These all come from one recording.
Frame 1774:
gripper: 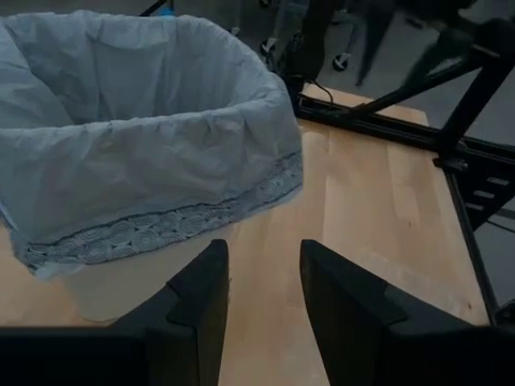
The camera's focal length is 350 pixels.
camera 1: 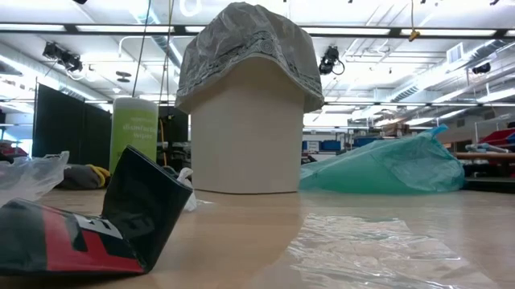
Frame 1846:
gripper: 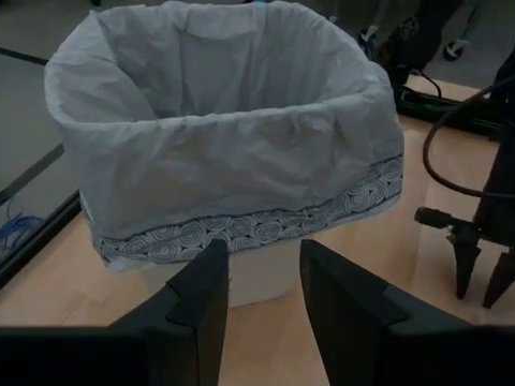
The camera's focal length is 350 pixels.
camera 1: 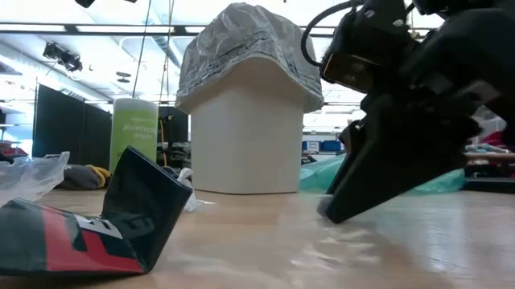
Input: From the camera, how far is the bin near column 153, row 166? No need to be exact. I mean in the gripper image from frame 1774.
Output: 234 mm
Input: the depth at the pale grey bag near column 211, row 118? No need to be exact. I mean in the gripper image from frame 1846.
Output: 198 mm
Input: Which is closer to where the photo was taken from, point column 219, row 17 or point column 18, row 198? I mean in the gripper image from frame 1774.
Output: point column 18, row 198
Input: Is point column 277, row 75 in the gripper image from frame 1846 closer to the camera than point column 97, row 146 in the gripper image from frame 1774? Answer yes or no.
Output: no
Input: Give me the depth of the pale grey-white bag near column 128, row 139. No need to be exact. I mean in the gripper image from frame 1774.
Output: 215 mm
